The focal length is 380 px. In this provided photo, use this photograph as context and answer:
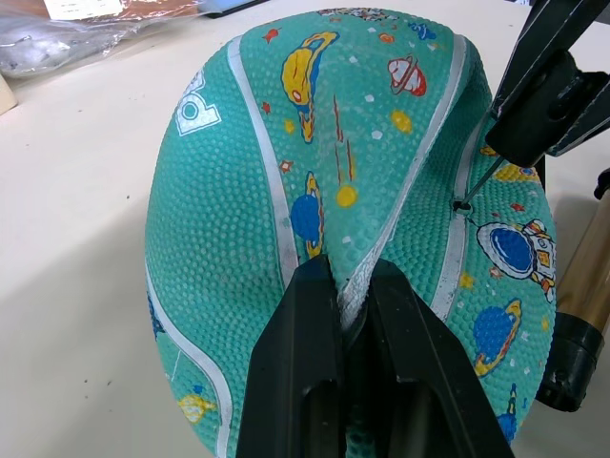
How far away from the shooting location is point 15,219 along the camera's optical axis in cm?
23.8

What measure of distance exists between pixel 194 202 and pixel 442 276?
0.078m

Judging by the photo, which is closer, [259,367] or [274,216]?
[259,367]

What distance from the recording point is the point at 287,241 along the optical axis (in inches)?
4.21

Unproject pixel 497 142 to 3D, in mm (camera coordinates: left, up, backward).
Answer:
(-60, 26, -115)

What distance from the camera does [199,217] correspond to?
117 mm

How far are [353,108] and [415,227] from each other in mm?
41

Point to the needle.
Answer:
[479,183]

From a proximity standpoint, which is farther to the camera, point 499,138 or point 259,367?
point 499,138

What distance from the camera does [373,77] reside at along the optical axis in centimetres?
9.8

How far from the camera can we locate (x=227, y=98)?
12.5cm

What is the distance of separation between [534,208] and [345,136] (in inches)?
3.32

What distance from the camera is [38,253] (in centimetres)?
22.3

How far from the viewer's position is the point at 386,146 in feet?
0.287

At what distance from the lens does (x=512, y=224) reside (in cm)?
12.6

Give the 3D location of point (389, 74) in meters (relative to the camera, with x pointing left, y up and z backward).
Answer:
(-0.023, 0.040, -0.099)

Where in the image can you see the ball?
[315, 191]

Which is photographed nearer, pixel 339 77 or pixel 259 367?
pixel 259 367

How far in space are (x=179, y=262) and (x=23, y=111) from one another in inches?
11.80
